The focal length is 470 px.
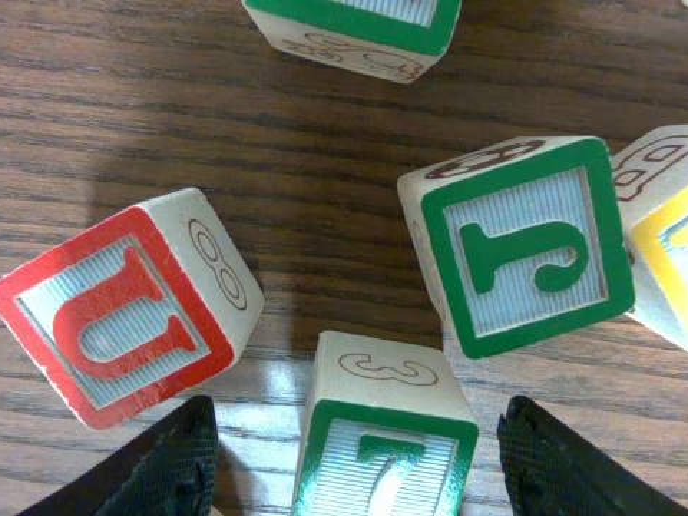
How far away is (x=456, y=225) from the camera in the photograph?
72mm

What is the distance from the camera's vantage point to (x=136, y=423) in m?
0.113

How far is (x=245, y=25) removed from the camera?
0.304 feet

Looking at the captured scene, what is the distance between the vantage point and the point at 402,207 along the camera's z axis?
0.101 m

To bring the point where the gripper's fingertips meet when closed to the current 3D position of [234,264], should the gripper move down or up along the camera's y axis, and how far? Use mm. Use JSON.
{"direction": "up", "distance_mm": 33}

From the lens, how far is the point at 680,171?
0.249 feet

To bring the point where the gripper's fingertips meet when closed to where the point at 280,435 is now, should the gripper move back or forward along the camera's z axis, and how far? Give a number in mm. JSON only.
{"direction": "forward", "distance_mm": 19}

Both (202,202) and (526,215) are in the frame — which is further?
(202,202)

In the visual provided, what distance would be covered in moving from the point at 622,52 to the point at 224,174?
8.7 centimetres

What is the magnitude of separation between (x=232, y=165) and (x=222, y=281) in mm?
28

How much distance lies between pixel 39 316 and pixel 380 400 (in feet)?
0.188

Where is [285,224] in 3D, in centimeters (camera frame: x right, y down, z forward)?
(-1.3, -0.7, 10.2)

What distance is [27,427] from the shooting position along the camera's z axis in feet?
0.371

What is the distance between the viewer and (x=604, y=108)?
97 mm

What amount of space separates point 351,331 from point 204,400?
0.035 metres

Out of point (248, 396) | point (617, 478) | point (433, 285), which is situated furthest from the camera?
point (248, 396)

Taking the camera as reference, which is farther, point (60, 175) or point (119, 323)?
point (60, 175)

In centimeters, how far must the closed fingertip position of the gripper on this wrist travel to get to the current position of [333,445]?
1.5

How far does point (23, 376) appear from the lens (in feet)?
0.361

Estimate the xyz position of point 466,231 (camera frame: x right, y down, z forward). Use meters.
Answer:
(0.019, -0.004, 0.072)

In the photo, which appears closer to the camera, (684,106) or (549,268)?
(549,268)

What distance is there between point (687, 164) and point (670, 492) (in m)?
0.095

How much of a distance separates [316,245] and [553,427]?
0.058 meters

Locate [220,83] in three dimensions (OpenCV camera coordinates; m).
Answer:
(-0.025, -0.036, 0.095)

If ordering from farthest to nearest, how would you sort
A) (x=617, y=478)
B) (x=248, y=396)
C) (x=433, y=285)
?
(x=248, y=396)
(x=433, y=285)
(x=617, y=478)

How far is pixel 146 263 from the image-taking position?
0.073 metres

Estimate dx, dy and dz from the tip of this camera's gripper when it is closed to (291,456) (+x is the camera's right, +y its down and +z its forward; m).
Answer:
(-0.014, 0.016, 0.021)
